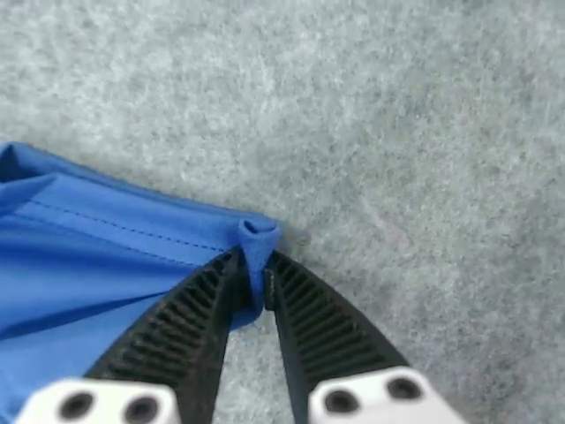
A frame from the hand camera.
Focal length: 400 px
The camera sees pixel (x=95, y=18) at a depth of 109 mm.
The camera sees the shirt at (x=88, y=255) at a depth of 116 mm.
The camera sees pixel (x=297, y=171) at a depth of 118 mm.
